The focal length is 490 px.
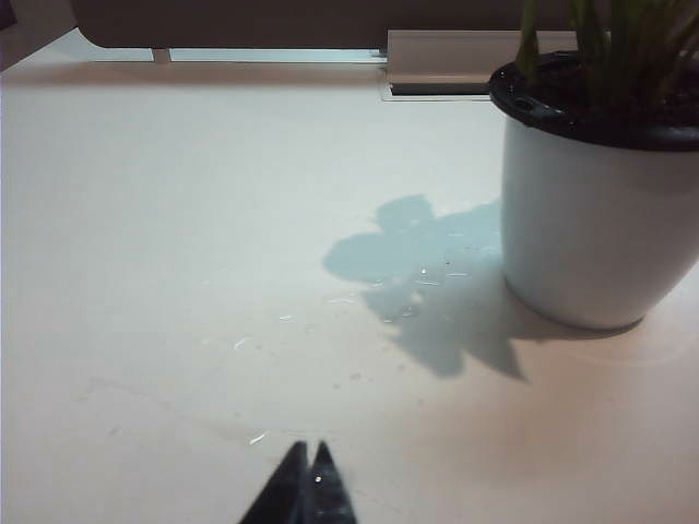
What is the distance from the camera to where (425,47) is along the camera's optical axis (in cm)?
66.2

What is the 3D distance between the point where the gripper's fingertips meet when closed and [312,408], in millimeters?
163

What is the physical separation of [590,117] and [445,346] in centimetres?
14.2

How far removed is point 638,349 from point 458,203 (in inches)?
7.14

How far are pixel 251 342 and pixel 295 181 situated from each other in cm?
19.8

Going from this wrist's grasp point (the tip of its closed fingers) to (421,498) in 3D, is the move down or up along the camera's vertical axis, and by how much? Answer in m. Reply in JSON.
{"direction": "down", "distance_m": 0.065}

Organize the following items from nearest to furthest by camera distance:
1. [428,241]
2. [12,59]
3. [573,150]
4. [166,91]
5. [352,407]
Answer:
[573,150]
[352,407]
[428,241]
[166,91]
[12,59]

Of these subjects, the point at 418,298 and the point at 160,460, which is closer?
the point at 160,460

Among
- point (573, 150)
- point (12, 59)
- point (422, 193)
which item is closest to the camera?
point (573, 150)

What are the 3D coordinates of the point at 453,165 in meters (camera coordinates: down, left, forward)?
(-0.094, -0.091, 0.474)

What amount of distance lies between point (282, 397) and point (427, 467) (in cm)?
8.1

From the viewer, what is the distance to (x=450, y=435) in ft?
0.795

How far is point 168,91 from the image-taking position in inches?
24.99

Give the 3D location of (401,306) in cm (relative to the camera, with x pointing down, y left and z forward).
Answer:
(2.7, -2.7, 31.6)

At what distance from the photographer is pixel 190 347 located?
0.939ft

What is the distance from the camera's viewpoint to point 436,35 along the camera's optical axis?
65.1 cm

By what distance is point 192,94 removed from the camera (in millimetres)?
628

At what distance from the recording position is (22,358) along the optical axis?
0.279 m

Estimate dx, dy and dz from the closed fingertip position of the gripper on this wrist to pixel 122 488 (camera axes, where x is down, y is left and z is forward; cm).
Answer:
(6.2, 9.5, 12.5)

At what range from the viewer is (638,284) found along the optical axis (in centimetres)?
26.4

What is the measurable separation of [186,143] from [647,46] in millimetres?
423

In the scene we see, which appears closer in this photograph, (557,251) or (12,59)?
(557,251)

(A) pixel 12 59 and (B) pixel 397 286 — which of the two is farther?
(A) pixel 12 59

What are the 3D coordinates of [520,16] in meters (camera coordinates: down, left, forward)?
(-0.324, -0.212, 0.654)

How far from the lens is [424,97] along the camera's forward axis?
0.623 metres

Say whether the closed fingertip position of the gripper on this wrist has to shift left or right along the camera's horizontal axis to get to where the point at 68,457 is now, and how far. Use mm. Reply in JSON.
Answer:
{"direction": "left", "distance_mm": 126}

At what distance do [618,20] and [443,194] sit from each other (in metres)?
0.225
